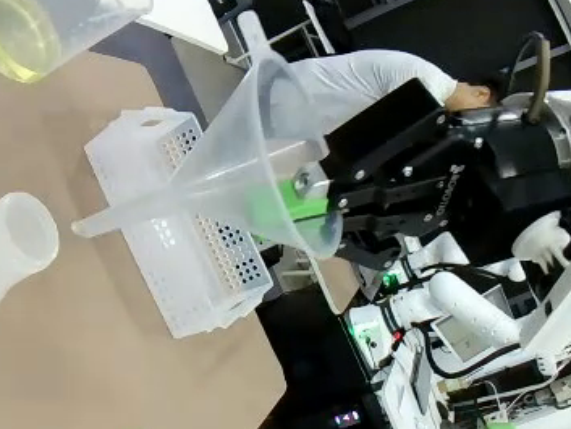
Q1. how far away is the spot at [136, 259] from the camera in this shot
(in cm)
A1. 70

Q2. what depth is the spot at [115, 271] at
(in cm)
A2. 65

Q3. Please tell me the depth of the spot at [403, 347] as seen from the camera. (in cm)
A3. 211

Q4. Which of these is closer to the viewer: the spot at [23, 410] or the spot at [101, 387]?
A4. spot at [23, 410]

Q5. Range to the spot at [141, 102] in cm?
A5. 89

